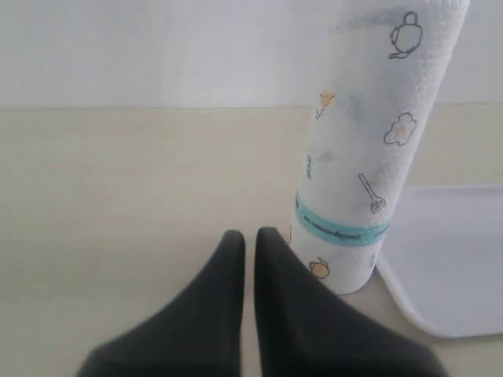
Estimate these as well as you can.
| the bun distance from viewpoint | not in this picture |
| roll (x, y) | (x=365, y=150) |
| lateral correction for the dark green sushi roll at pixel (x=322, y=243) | can't see any dark green sushi roll |
